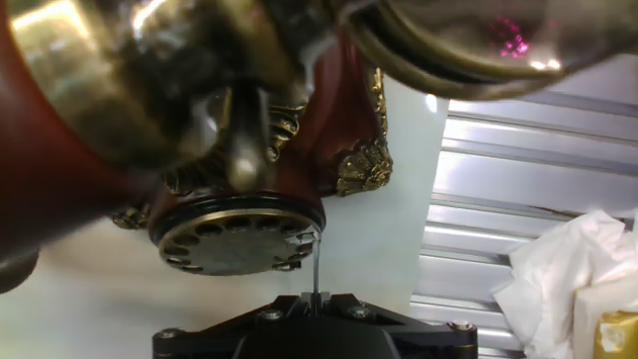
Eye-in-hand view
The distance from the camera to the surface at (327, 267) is 34 cm.
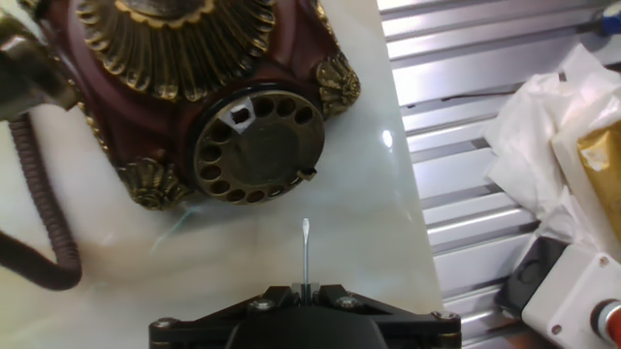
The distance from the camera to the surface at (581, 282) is 31 cm.
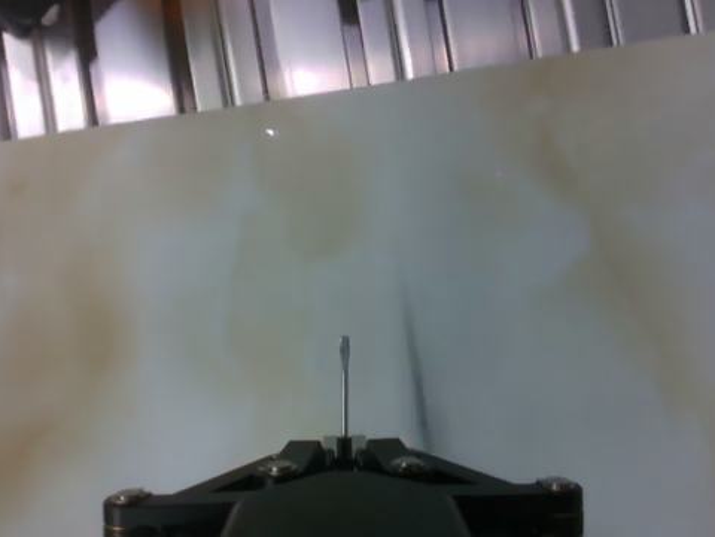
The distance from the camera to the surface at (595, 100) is 31 cm.
